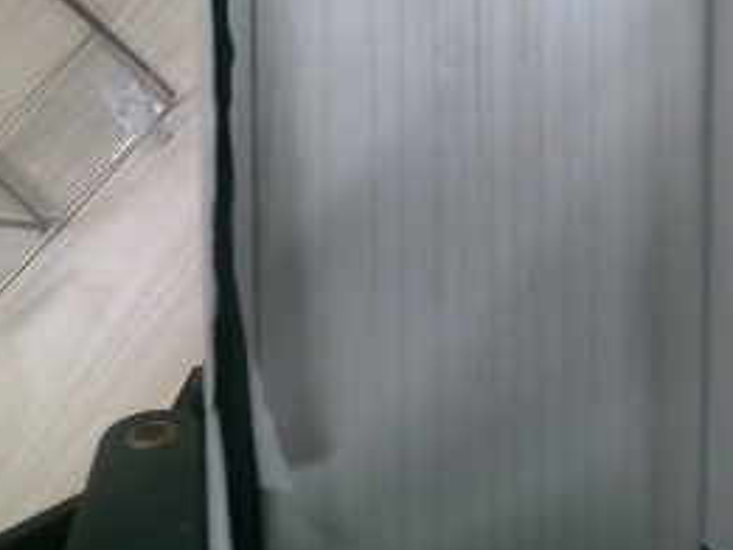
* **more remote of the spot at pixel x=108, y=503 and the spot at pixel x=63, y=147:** the spot at pixel x=63, y=147
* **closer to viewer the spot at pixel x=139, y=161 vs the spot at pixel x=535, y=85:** the spot at pixel x=535, y=85
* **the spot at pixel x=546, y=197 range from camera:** 6.6 cm
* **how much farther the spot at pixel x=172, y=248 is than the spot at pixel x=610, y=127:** 20.5 cm
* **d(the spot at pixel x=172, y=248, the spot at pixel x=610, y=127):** 23.4 cm
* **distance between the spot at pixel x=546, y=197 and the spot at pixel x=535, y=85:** 1.2 cm
